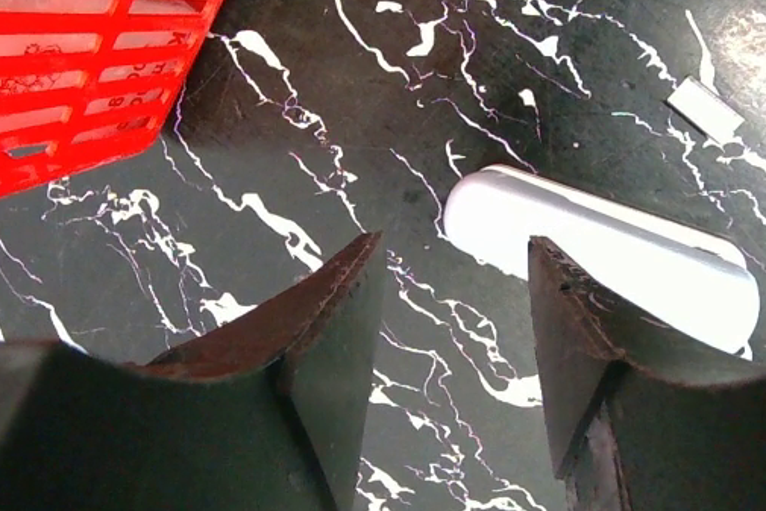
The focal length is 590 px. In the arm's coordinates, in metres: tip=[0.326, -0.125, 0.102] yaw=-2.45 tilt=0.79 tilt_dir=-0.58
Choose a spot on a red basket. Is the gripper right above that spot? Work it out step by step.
Red basket: pixel (65, 105)
Going straight down, the gripper lands at: (498, 212)
Error right in the image: about -0.148 m
Error up in the image: about 0.033 m
Image right, in the arm's axes = (cos(yaw), sin(yaw)) = (cos(-2.45), sin(-2.45)) = (-0.770, -0.638)
Image up, in the arm's axes = (-sin(yaw), cos(yaw)) = (0.638, -0.770)
Move = error right * image right + error up * image up = -0.148 * (-0.770, -0.638) + 0.033 * (0.638, -0.770) = (0.135, 0.069) m
New position = tip + move = (0.326, -0.125) + (0.135, 0.069) = (0.461, -0.056) m
Distance to move = sqrt(0.135^2 + 0.069^2) = 0.152 m
Lined up (within 0.02 m)? 0.152 >= 0.02, so no
